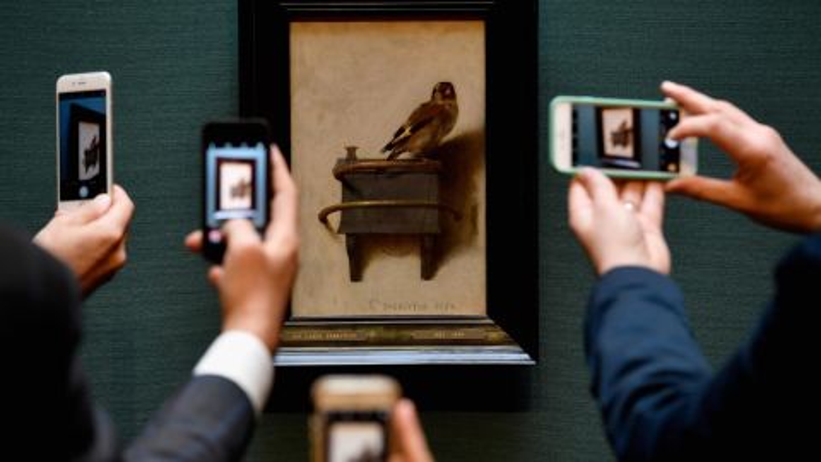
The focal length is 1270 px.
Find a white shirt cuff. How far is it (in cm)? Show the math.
Location: (240, 365)
Edge pixels: (212, 343), (269, 389)
Span in pixels = sqrt((269 - 212)^2 + (389 - 343)^2) = 73 px
Real span: about 5.6 cm
Distance from the camera = focal length * real span / span in pixels = 1270 * 5.6 / 73 = 97.4 cm
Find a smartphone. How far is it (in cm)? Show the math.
Location: (620, 137)
Edge pixels: (551, 125), (696, 153)
Span in pixels = sqrt((696 - 551)^2 + (153 - 125)^2) = 148 px
Real span: about 14.1 cm
Distance from the camera = focal length * real span / span in pixels = 1270 * 14.1 / 148 = 121.0 cm
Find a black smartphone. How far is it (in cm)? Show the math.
Location: (233, 180)
Edge pixels: (219, 262), (243, 120)
Span in pixels = sqrt((243 - 219)^2 + (262 - 120)^2) = 144 px
Real span: about 12.3 cm
Distance from the camera = focal length * real span / span in pixels = 1270 * 12.3 / 144 = 108.5 cm
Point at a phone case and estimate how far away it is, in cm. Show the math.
Location: (609, 103)
Edge pixels: (549, 117), (695, 166)
Span in pixels = sqrt((695 - 549)^2 + (166 - 117)^2) = 154 px
Real span: about 14.4 cm
Distance from the camera = focal length * real span / span in pixels = 1270 * 14.4 / 154 = 118.8 cm
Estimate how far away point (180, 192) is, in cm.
149.7
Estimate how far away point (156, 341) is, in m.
1.503
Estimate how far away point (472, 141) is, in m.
1.454
